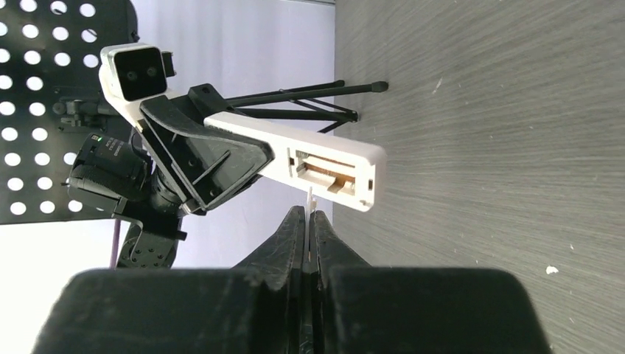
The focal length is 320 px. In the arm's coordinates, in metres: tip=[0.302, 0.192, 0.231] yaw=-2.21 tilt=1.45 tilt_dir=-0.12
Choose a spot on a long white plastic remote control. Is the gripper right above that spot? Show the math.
Long white plastic remote control: at (367, 164)
Where the gripper would land: right of the picture
Error right in the picture ≈ -0.010 m
Error up in the picture ≈ 0.027 m
Picture right, in the arm's axes = (cos(yaw), sin(yaw)) = (cos(-2.21), sin(-2.21)) = (-0.597, -0.803)
Picture up, in the arm's axes = (-sin(yaw), cos(yaw)) = (0.803, -0.597)
Move = error right * picture right + error up * picture up = -0.010 * (-0.597, -0.803) + 0.027 * (0.803, -0.597) = (0.028, -0.008) m
Target = tip + move = (0.302, 0.192) + (0.028, -0.008) = (0.330, 0.184) m
Length of the move = sqrt(0.028^2 + (-0.008)^2) = 0.029 m
Lined up (within 0.02 m)? 0.029 >= 0.02, so no
